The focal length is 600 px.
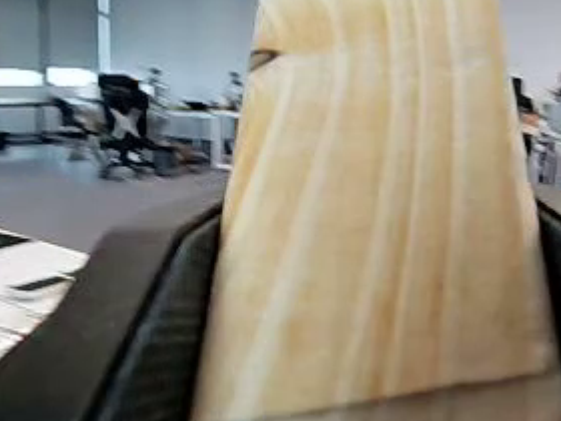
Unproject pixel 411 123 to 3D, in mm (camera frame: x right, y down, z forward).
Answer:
(18, -12, 80)

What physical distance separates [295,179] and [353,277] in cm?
1.6

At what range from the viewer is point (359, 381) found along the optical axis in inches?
2.67

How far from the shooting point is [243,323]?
2.88 inches

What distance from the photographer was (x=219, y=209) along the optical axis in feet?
0.272

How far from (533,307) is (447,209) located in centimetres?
1.5

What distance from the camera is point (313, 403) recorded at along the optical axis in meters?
0.068

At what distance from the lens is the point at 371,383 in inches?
2.66

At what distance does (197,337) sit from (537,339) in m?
0.039

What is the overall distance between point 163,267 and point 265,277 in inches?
0.47

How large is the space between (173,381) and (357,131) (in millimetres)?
38

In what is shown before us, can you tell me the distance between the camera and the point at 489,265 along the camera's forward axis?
0.229 ft

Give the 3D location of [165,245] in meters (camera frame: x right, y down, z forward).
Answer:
(-0.013, 0.004, 0.074)

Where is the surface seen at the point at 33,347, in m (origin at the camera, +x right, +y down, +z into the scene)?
(-0.023, 0.013, 0.064)

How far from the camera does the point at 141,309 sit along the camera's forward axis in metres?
0.066

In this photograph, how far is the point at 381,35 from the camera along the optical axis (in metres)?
0.088

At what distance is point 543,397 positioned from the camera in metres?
0.063
